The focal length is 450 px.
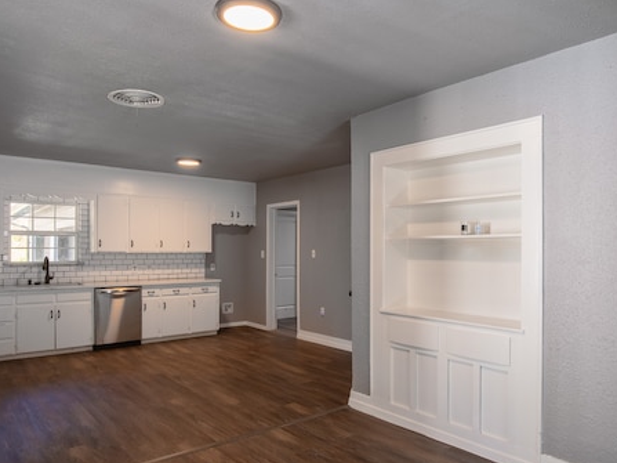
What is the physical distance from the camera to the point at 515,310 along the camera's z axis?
3.01 meters

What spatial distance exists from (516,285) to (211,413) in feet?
8.20

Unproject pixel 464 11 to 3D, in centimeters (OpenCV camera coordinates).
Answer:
(74, -103, 218)

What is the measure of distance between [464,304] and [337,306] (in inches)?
115

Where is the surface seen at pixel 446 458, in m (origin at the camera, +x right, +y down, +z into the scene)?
(0.87, 1.43, 2.76)

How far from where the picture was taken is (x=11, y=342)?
17.6 ft

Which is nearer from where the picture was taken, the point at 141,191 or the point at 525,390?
the point at 525,390

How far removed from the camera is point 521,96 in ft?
9.06

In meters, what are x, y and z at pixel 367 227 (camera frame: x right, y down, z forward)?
(0.49, -0.03, 3.68)

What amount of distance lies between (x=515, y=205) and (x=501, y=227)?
0.17 m

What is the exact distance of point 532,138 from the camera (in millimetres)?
2680

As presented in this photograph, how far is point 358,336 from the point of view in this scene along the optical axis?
3.69 m

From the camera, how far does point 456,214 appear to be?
3.42 metres

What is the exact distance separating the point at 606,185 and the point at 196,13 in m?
2.26

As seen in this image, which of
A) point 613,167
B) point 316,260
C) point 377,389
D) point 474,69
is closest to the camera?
point 613,167

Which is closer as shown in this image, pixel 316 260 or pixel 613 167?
pixel 613 167

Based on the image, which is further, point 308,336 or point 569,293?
point 308,336

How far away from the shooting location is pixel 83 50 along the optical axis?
106 inches

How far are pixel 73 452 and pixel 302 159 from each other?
3874mm

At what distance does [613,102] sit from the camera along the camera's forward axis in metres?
2.37

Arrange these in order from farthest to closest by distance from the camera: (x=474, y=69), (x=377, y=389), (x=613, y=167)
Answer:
(x=377, y=389) → (x=474, y=69) → (x=613, y=167)

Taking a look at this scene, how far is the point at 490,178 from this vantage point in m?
3.18

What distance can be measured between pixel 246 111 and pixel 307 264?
3233 mm
